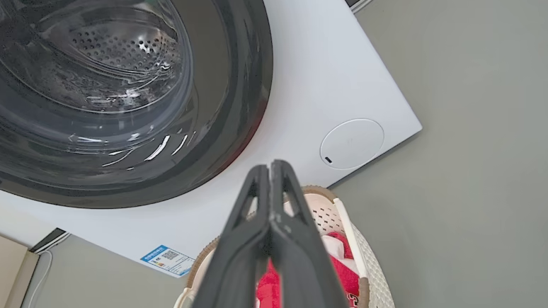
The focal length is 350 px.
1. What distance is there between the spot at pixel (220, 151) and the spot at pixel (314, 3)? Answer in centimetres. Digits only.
24.4
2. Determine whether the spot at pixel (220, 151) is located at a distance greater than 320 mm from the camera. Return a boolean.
true
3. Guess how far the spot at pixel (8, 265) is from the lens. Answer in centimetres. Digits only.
144.6
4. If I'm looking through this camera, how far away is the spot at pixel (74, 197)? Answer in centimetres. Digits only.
54.3
